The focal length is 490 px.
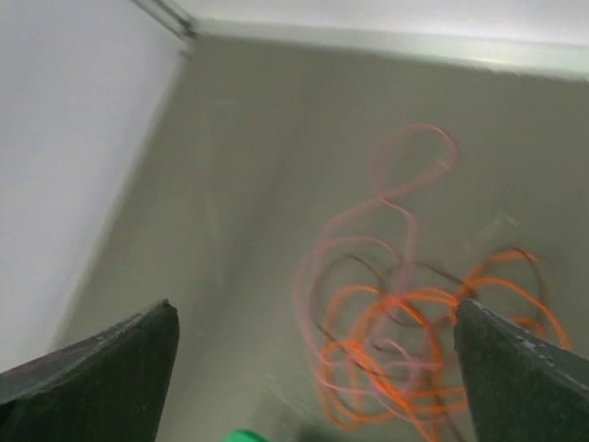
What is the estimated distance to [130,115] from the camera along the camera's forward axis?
73.6cm

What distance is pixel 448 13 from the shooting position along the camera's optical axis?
434mm

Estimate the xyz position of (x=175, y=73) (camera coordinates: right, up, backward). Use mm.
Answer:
(-165, 204, -697)

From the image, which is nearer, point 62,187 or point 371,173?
point 371,173

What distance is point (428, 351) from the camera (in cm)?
36.8

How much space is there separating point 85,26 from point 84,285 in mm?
339

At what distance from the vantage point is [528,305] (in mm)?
336

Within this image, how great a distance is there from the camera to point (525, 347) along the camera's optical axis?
99 millimetres

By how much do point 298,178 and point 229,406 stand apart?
0.769 ft

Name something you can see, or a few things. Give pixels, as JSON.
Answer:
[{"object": "cables", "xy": [408, 341]}]

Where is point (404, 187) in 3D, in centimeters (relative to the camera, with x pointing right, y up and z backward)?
(9.7, 2.9, -42.6)

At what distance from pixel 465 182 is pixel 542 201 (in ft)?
0.206

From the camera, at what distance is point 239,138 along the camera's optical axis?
57.2cm

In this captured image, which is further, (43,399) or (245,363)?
(245,363)

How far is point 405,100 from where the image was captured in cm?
45.4

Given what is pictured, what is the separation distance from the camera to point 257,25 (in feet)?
2.045

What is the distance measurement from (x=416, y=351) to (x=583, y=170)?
18.5 cm

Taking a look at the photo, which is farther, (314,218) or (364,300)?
(314,218)
